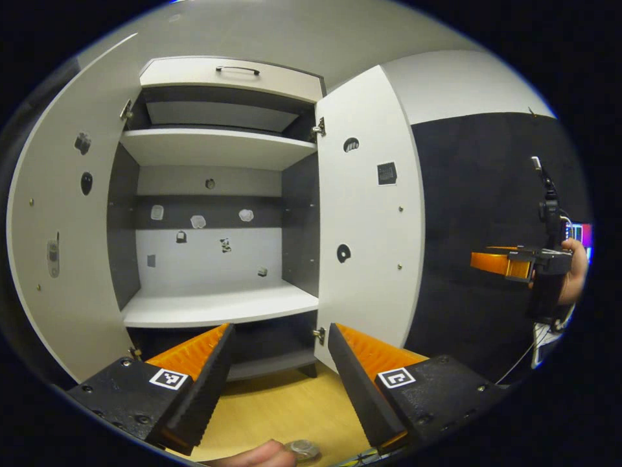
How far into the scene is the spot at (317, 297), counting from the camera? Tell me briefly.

Looks like 0.512m.

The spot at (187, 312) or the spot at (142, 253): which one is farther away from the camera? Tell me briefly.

The spot at (142, 253) is the more distant one.

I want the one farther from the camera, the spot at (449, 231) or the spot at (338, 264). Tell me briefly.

That would be the spot at (449, 231).

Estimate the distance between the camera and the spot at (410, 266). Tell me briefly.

Depth: 0.275m.

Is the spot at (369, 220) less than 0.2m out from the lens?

no

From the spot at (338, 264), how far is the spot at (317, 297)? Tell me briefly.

Roughly 0.153m.

